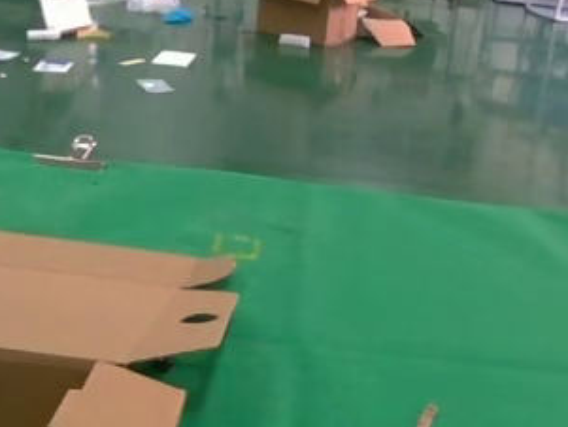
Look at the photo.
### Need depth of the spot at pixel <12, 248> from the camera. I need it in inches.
23.2in.

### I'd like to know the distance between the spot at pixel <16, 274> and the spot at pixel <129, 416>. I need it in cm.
My estimate is 22.7cm.

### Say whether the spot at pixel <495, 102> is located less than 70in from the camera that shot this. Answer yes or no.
No.

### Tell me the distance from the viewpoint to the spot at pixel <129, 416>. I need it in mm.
354mm, roughly.

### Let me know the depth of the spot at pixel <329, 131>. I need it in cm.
Approximately 316.1cm.

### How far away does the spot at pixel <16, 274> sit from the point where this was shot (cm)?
About 53.8cm.

